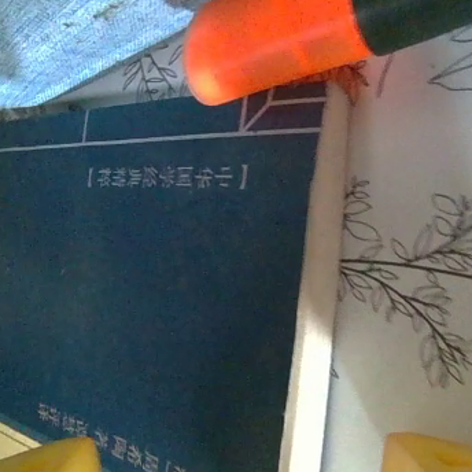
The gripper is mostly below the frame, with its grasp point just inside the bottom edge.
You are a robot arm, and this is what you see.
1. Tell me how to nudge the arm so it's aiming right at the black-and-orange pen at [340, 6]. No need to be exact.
right 1 centimetre, up 7 centimetres
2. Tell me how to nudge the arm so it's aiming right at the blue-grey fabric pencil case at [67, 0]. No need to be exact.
left 3 centimetres, up 7 centimetres
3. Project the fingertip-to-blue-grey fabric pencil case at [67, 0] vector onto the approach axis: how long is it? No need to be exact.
4 centimetres
